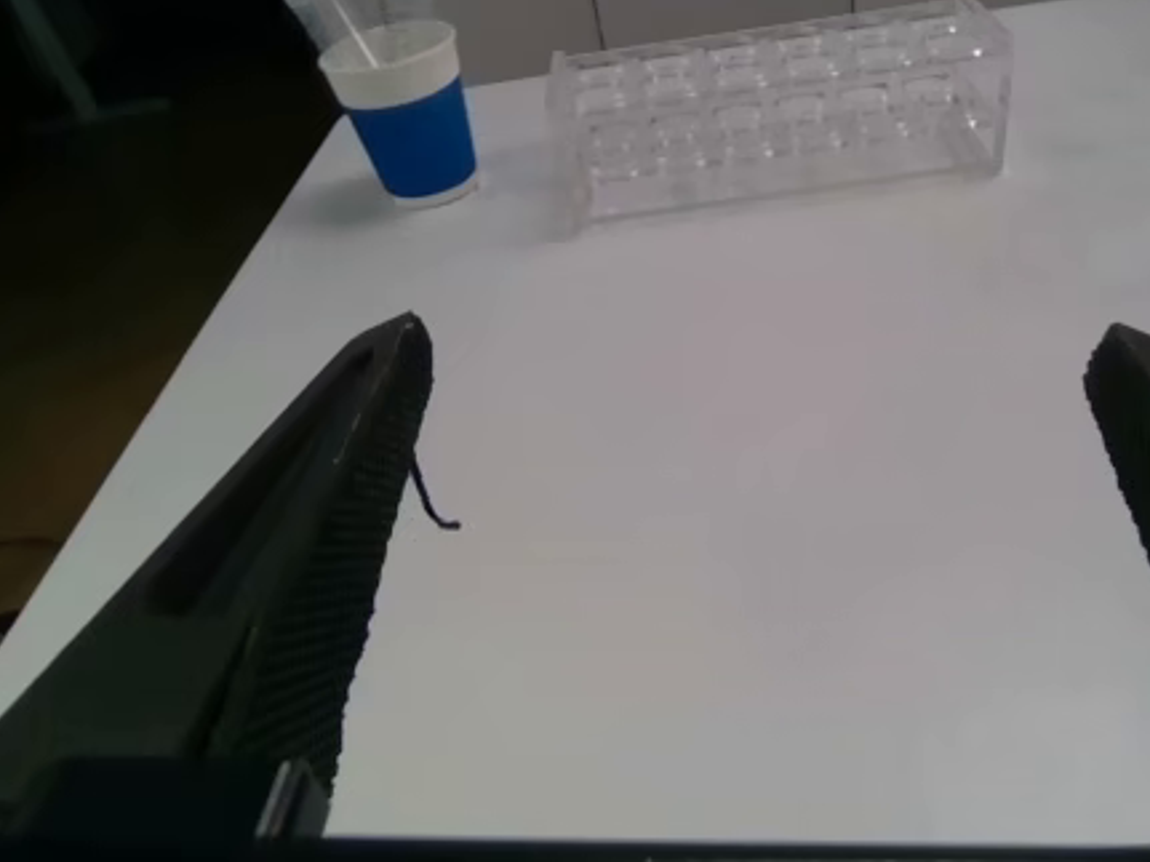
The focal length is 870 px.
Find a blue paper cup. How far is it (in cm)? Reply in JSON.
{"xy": [401, 100], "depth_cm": 47.8}
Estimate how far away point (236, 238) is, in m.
2.241
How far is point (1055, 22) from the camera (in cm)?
60.4
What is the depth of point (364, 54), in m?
0.488
